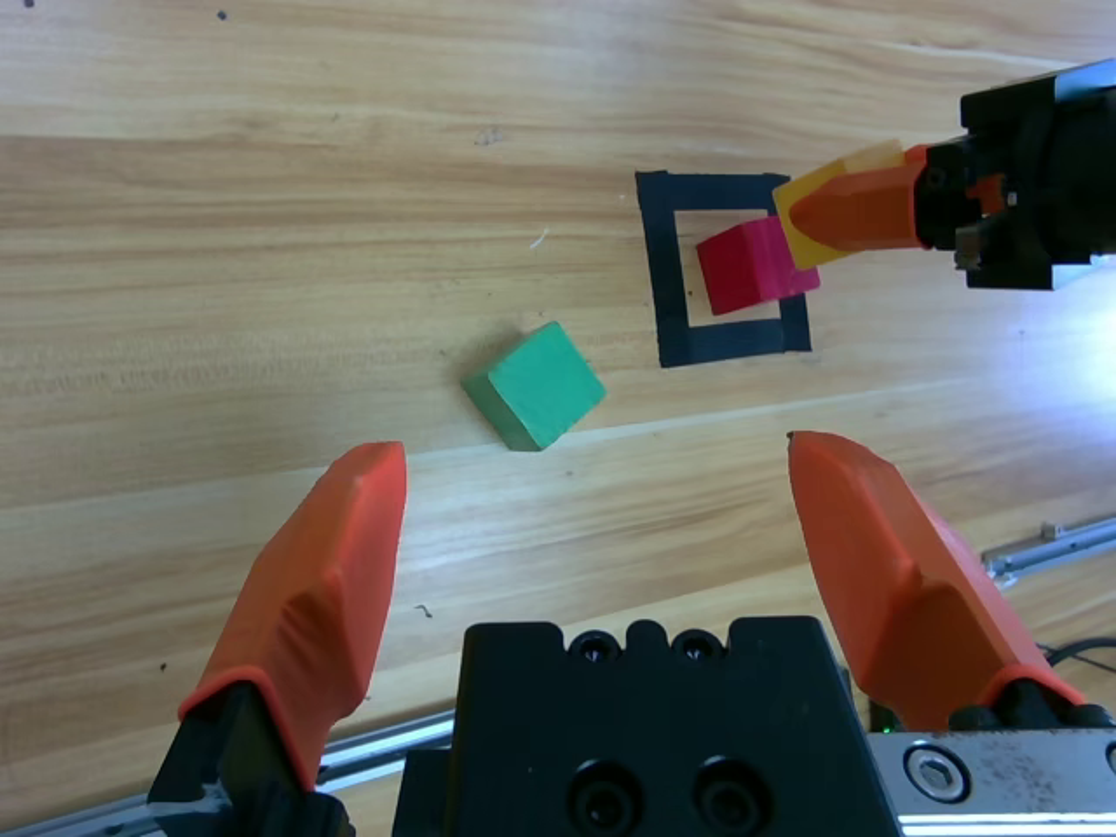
(1) Using column numbers that increase to the right, is the column of the red cube at (750,269) the bigger number compared with the green cube at (541,387)?
Solution: yes
(2) After rotating this photo by 180 degrees, is the green cube at (541,387) to the right or left of the red cube at (750,269)?
Solution: right
